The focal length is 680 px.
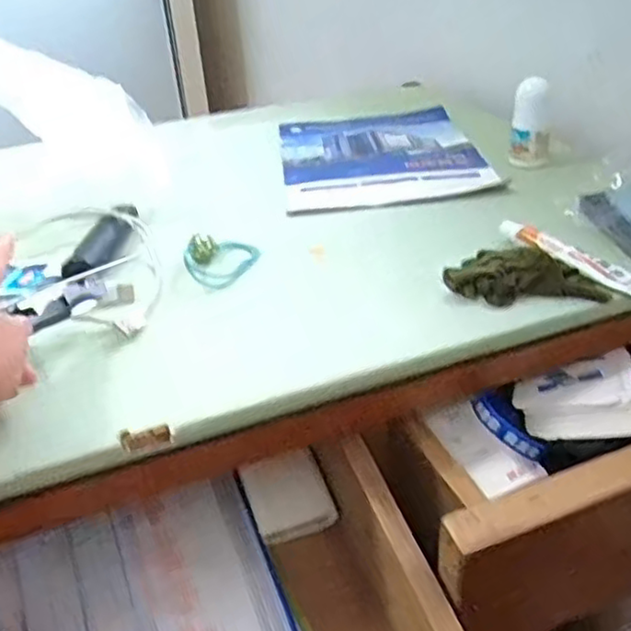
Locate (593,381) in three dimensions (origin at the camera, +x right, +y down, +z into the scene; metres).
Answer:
(0.195, 0.046, 0.474)

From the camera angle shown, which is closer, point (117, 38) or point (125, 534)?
point (125, 534)

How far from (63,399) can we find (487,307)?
28.4cm

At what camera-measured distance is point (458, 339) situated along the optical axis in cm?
45.0

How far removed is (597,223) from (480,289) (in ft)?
0.54

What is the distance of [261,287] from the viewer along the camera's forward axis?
516 mm

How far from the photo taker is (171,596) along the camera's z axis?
46.2 centimetres

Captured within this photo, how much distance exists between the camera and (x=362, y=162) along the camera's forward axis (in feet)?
2.40

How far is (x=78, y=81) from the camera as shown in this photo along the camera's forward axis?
66.4 centimetres

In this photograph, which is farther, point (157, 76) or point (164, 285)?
point (157, 76)

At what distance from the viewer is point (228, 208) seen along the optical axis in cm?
64.5

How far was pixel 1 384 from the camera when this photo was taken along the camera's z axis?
0.34 meters

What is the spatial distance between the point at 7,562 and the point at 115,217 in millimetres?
285

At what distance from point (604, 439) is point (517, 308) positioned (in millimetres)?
102

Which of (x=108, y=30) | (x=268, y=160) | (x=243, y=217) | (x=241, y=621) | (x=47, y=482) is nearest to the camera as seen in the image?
(x=47, y=482)

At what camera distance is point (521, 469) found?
0.45 meters

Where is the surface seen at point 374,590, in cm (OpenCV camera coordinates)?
(4.2, 19.4, 47.8)

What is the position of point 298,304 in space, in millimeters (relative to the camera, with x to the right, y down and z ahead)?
(-13, -9, 501)

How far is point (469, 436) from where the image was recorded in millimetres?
471

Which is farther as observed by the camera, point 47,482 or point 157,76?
point 157,76

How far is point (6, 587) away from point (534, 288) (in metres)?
0.41

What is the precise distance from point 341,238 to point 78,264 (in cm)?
21.0

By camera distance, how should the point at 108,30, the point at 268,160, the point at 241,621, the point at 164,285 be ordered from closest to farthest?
the point at 241,621
the point at 164,285
the point at 268,160
the point at 108,30
